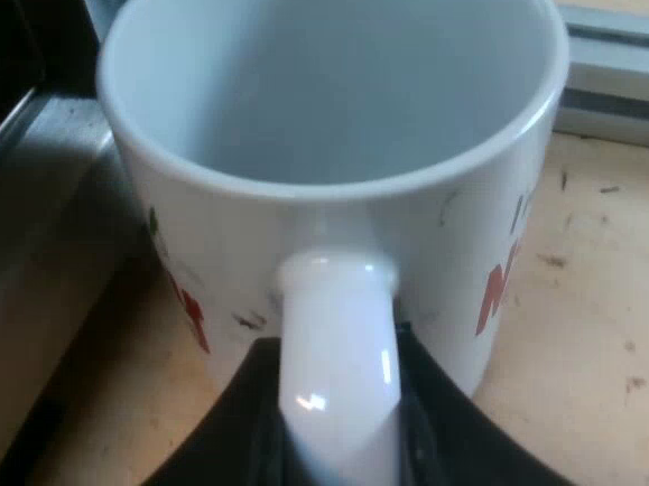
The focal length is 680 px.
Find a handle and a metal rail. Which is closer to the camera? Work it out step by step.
Handle: pixel (340, 318), depth ≈ 9.7 cm
Metal rail: pixel (614, 72), depth ≈ 21.5 cm
Compare the depths: 9.7 < 21.5
Closer: handle
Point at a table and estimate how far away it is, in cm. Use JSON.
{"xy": [603, 284], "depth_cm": 20.4}
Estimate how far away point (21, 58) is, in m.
0.185
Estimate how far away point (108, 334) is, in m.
0.205
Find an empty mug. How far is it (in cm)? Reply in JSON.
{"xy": [334, 117], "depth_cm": 17.5}
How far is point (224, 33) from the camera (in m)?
0.151
